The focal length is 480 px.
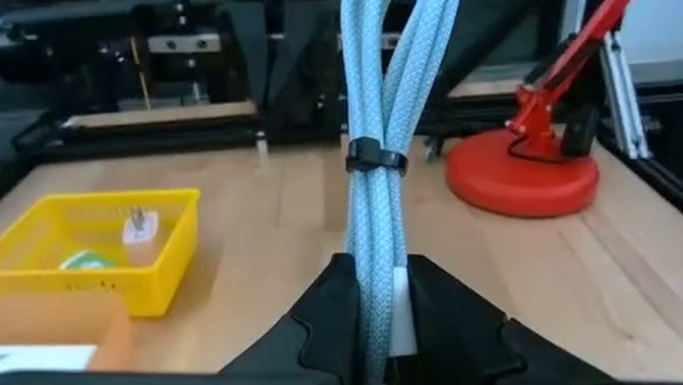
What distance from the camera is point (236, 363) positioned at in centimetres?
6.1

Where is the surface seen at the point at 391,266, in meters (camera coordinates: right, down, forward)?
(0.010, 0.015, 0.097)

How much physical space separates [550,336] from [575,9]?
0.39 meters

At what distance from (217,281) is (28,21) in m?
0.77

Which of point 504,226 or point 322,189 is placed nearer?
point 504,226

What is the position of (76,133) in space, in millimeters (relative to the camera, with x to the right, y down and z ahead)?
(-379, -85, 668)

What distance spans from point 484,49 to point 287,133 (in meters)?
0.26

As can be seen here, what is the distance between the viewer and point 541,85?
1.555 ft

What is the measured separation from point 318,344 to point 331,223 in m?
0.40

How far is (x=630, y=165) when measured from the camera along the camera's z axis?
1.727 ft

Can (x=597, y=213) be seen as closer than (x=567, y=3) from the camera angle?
Yes

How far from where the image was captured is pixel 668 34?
120.49 inches

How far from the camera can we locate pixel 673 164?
0.64 meters

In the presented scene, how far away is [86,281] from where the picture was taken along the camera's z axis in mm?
330

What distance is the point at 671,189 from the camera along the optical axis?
472 mm

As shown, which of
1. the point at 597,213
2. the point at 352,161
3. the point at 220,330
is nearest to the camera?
the point at 352,161

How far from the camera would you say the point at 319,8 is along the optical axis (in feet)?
0.95

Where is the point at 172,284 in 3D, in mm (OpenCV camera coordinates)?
(-133, 73, 373)

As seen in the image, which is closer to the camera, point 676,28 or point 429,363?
point 429,363

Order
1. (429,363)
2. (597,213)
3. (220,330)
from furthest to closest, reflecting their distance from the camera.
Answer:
(597,213), (220,330), (429,363)

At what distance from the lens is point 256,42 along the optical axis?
0.28m

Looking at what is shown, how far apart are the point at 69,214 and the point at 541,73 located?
0.47m

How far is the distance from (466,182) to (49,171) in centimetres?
51.0
